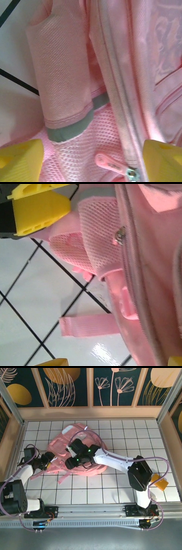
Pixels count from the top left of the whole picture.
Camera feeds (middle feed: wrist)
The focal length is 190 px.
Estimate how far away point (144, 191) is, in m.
0.132
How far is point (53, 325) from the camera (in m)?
0.259
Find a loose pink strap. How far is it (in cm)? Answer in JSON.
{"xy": [90, 325], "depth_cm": 23.5}
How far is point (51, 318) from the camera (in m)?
0.260
